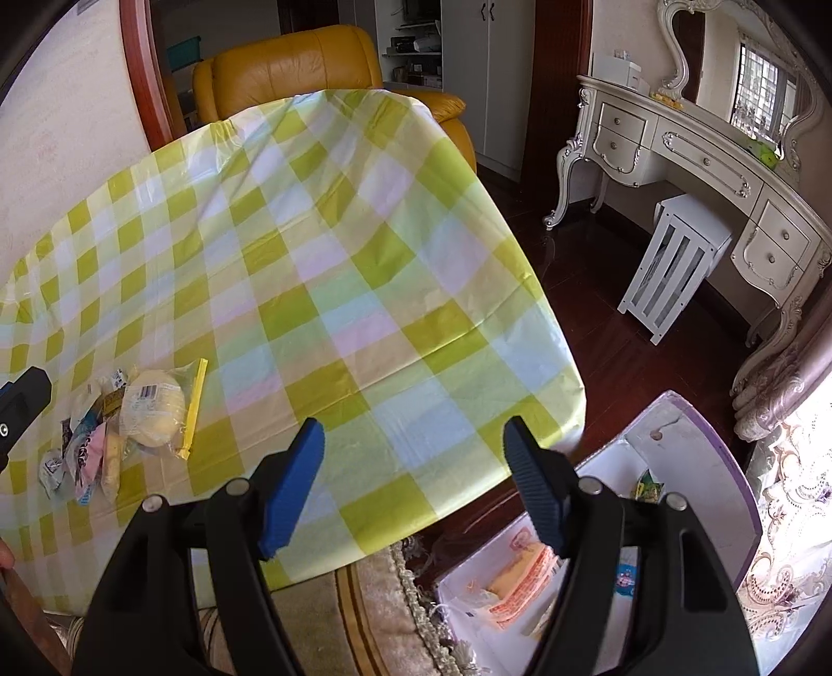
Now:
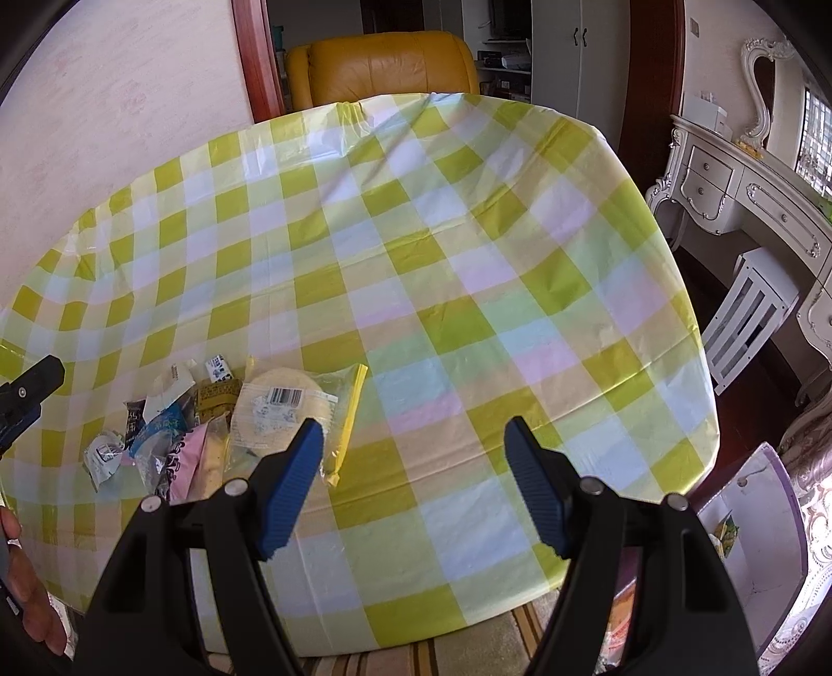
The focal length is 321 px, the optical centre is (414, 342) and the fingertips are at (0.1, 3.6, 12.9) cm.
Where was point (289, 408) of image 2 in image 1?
[150, 400]
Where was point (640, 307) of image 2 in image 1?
[464, 264]
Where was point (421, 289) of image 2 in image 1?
[265, 285]
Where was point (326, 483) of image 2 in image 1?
[180, 458]
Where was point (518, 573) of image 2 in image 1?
[327, 534]
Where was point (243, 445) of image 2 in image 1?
[125, 433]
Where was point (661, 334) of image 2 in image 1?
[490, 288]
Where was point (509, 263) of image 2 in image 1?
[343, 246]
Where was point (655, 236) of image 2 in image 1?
[472, 190]
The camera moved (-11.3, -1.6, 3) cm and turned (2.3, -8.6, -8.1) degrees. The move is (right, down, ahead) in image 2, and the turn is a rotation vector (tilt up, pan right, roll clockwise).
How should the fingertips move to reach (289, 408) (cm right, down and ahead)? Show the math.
In image 1: (150, 400)
Lens distortion: too large to triangulate
Depth by eye ≈ 19.9 cm
Right of the camera ≈ -8.3 cm
Down from the camera ≈ 4.4 cm
From the fingertips = (right, down, depth) - fingertips = (-8.3, 4.4, 19.9) - (0.1, 3.6, 12.9) = (-8.4, 0.8, 7.0) cm
If I closed now, would that point be between the fingertips? no
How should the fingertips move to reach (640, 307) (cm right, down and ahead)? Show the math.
In image 1: (464, 264)
Lens distortion: too large to triangulate
Depth by eye ≈ 23.9 cm
Right of the camera ≈ 20.6 cm
Down from the camera ≈ -3.3 cm
From the fingertips = (right, down, depth) - fingertips = (20.6, -3.3, 23.9) - (0.1, 3.6, 12.9) = (20.5, -6.9, 11.0) cm
If I closed now, would that point be between the fingertips? no
